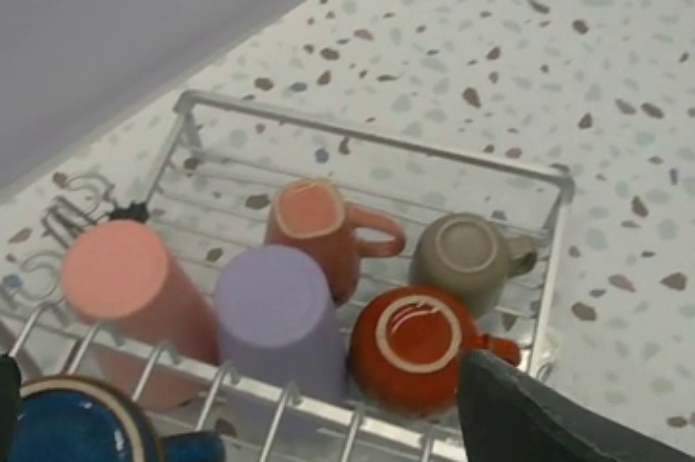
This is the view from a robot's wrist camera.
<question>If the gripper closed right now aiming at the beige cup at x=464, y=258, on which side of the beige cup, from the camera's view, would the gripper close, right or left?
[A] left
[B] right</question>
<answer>A</answer>
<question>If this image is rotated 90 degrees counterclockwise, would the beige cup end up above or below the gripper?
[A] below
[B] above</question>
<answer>B</answer>
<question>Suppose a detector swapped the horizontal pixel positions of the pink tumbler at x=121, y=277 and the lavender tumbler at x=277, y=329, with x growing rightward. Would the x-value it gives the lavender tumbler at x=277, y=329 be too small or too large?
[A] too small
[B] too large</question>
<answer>A</answer>
